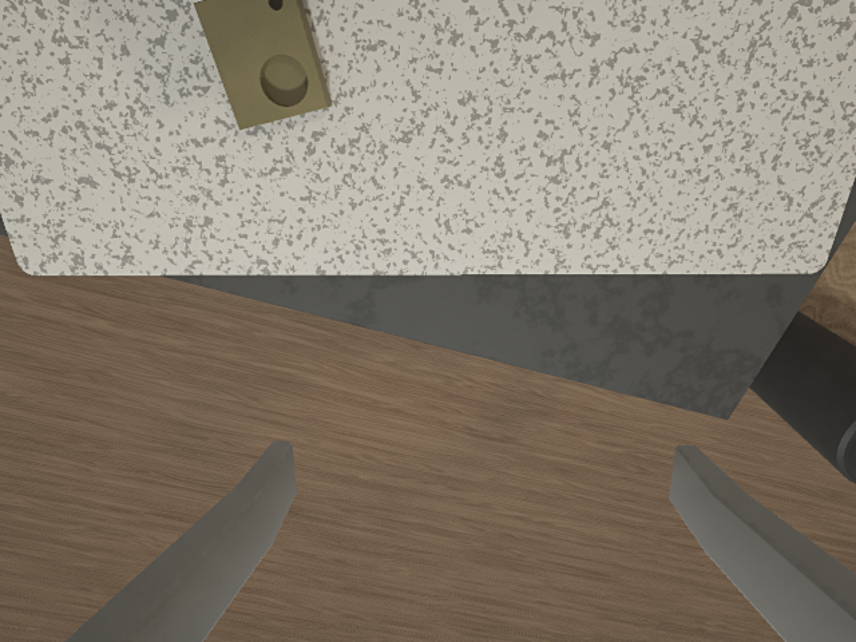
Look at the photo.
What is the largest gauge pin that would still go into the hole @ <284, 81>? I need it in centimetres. 2.6
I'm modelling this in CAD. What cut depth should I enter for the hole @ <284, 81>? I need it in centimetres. 1.0
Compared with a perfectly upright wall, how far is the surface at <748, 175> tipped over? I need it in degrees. 90
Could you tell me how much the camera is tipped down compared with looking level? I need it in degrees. 65
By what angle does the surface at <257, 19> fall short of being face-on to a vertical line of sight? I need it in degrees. 0
